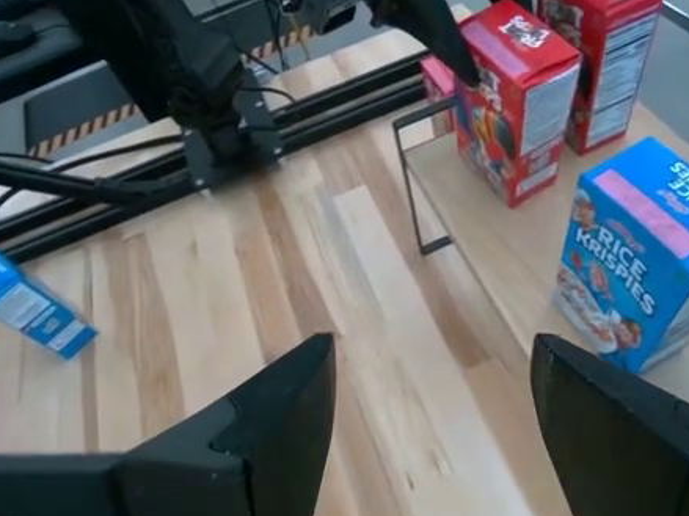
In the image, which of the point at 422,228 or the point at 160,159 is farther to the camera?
the point at 160,159

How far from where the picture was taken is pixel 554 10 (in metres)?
0.340

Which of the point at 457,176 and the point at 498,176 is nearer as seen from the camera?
the point at 498,176

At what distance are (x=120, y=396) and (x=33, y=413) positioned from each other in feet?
0.320

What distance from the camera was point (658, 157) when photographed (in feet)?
0.741

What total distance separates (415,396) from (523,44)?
1.021 feet

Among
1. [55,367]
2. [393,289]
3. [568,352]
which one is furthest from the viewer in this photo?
[55,367]

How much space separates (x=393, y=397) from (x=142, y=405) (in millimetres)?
259

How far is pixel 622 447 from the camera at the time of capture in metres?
0.068

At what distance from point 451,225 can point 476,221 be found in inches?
0.75

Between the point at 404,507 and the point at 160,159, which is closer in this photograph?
the point at 404,507

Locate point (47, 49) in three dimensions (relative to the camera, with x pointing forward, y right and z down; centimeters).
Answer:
(88.0, -48.3, -34.1)

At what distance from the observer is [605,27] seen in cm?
30.3

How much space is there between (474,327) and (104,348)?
1.334 feet

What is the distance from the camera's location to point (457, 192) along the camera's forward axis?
401 mm

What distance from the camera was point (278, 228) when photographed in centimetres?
62.7

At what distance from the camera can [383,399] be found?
0.473 m

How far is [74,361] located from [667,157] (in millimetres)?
597

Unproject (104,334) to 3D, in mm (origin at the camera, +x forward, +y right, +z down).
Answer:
(597, -270, 88)

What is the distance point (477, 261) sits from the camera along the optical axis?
0.361 meters

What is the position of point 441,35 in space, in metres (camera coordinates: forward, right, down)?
(0.309, 0.060, -0.136)

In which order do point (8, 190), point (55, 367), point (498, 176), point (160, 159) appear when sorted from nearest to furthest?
point (498, 176) → point (55, 367) → point (160, 159) → point (8, 190)

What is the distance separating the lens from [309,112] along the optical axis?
0.723m
